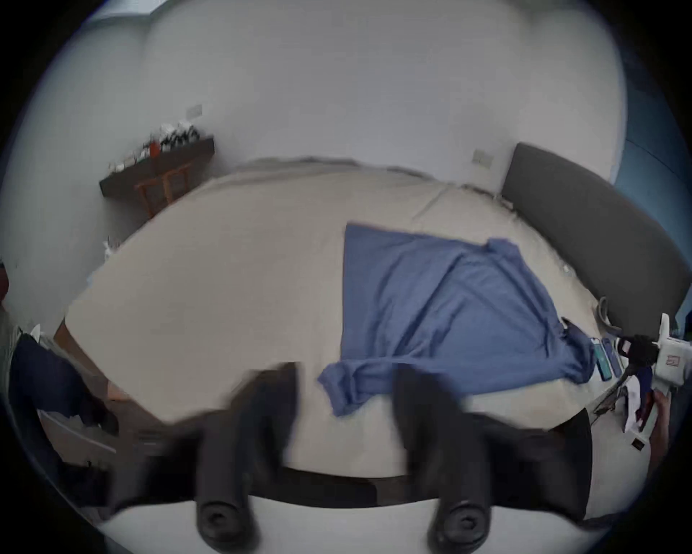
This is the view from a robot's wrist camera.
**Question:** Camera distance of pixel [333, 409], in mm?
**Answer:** 232 mm.

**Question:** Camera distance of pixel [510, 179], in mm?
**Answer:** 1091 mm.

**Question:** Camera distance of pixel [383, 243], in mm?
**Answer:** 532 mm.

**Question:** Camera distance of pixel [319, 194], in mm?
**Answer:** 774 mm.

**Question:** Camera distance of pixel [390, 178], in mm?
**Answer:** 1100 mm.

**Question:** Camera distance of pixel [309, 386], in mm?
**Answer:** 255 mm.

